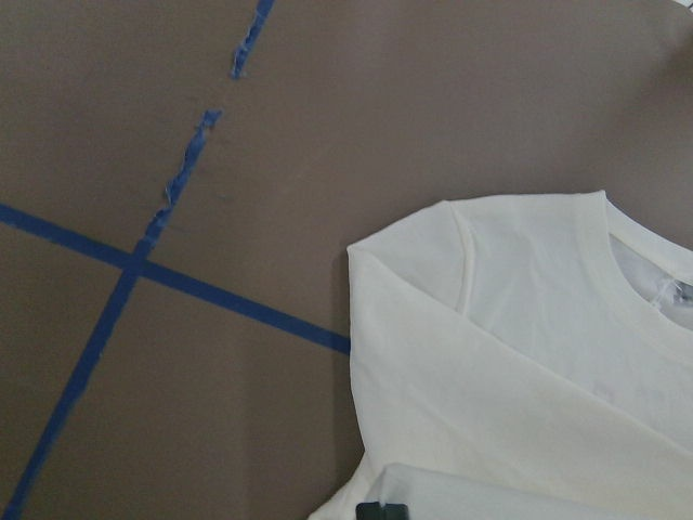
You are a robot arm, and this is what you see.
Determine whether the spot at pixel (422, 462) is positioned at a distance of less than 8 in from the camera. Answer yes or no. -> No
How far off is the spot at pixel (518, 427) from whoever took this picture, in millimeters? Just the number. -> 314
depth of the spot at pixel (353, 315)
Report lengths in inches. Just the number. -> 12.5
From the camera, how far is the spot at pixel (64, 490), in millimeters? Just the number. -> 262
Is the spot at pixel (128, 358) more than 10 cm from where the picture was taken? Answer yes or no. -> Yes
